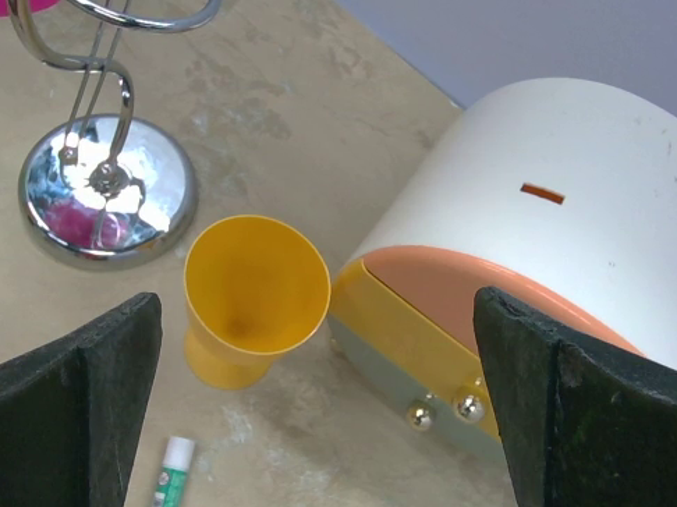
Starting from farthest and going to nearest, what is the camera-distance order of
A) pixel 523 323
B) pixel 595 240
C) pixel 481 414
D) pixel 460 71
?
pixel 460 71
pixel 481 414
pixel 595 240
pixel 523 323

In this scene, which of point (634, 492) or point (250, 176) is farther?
point (250, 176)

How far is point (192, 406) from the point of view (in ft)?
1.42

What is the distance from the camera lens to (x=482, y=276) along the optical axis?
0.888ft

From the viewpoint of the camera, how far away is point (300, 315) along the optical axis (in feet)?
1.15

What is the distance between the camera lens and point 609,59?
51.7cm

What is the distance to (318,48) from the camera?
0.61 meters

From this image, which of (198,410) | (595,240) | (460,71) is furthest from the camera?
(460,71)

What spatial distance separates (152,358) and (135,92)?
17.58 inches

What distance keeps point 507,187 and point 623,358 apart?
0.704 feet

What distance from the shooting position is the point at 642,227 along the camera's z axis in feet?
0.95

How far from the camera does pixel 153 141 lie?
48.3cm

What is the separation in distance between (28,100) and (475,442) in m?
0.49

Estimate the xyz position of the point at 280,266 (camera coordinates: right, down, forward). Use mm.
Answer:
(-38, 8, 357)

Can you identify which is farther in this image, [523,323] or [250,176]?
[250,176]

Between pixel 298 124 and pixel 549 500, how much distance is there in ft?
1.63

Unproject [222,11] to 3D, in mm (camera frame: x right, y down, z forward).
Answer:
(-128, -266, 586)

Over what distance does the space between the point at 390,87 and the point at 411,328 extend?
1.185 ft

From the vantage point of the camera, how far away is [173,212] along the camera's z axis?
46.5 centimetres

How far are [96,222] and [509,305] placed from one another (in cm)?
39.7

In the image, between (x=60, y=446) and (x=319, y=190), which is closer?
(x=60, y=446)

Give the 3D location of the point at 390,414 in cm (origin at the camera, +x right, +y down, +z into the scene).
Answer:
(4.4, 13.8, 47.5)

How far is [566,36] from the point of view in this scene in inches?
20.77
